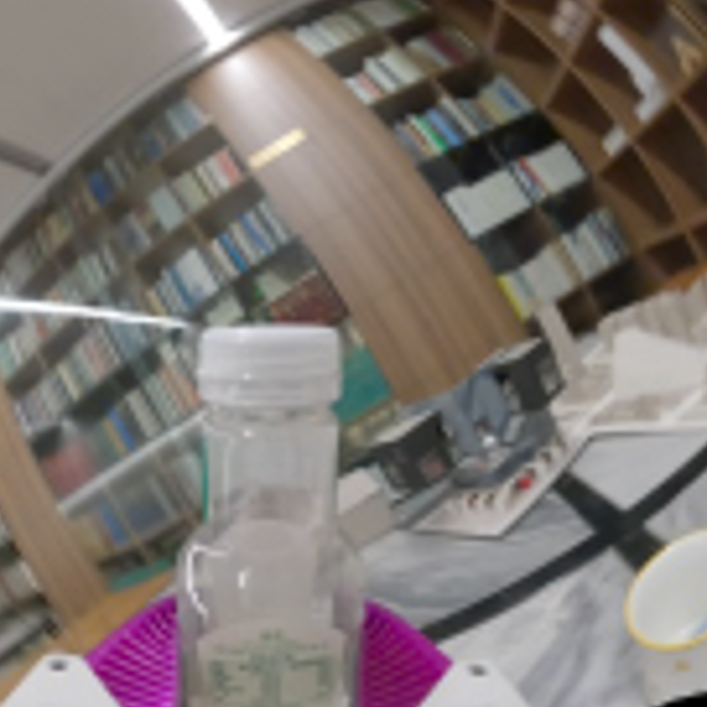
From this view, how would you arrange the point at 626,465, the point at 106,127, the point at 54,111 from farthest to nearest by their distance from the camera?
the point at 106,127 → the point at 54,111 → the point at 626,465

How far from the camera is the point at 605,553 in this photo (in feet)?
1.32

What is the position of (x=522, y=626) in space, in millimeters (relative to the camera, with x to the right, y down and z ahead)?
(184, 260, 373)

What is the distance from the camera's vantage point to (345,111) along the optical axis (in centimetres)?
236.3

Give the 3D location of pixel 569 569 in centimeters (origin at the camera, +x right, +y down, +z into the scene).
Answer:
(25.1, 22.2, 42.1)

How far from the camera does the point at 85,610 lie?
8.113ft

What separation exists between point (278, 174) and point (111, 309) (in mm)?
1276

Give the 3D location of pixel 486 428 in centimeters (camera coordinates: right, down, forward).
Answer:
(22.3, 11.7, 72.7)

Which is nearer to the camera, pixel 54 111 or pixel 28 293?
pixel 54 111

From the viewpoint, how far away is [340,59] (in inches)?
97.64

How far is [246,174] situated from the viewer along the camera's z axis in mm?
2422

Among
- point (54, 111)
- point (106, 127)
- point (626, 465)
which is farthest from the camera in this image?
point (106, 127)

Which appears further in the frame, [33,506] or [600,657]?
[33,506]

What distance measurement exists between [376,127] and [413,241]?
0.71 metres

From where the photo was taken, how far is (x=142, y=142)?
2.49m

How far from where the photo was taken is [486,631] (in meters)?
0.40

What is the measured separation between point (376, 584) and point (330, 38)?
9.694 ft

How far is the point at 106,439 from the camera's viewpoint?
2.47 m

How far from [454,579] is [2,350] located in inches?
130.71

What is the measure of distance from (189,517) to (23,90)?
2855 millimetres

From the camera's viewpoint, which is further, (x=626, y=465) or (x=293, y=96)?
(x=293, y=96)

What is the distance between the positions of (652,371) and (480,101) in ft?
7.44

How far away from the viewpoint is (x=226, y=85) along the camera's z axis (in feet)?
8.00
